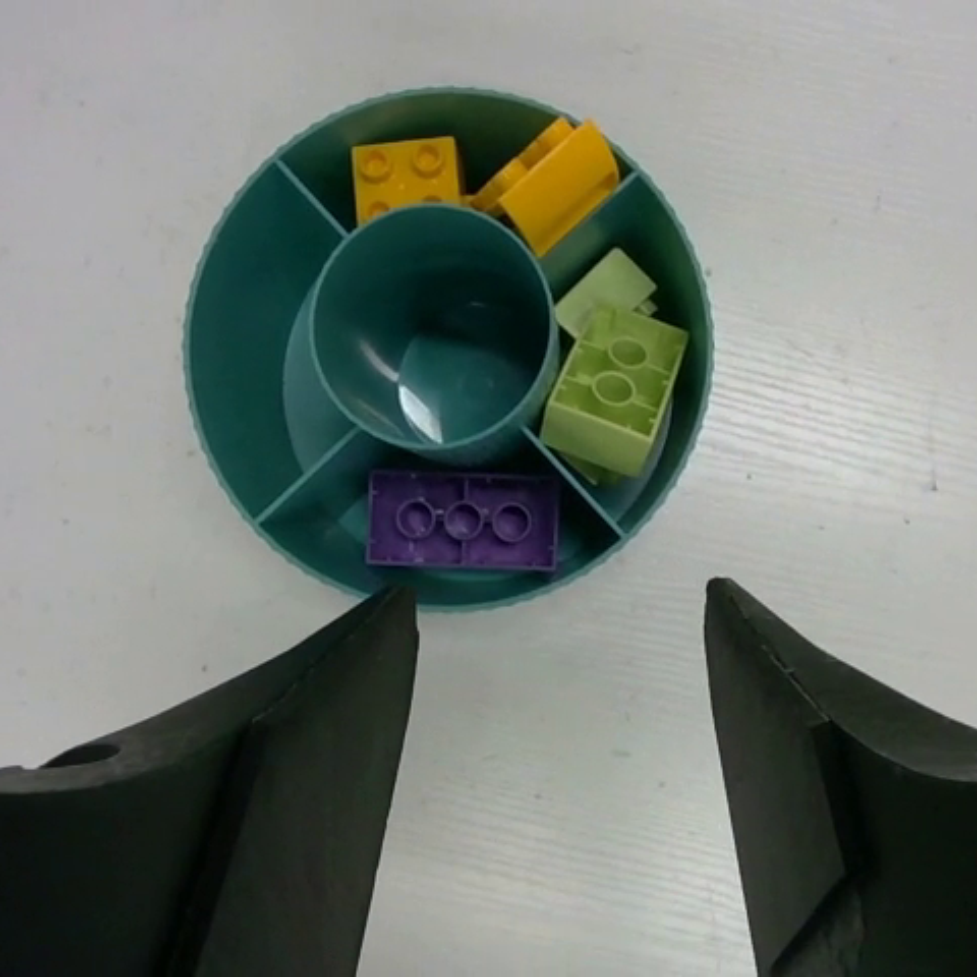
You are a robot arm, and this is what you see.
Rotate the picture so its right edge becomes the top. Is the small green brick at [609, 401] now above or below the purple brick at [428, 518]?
above

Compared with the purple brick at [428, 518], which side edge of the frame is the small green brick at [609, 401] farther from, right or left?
left

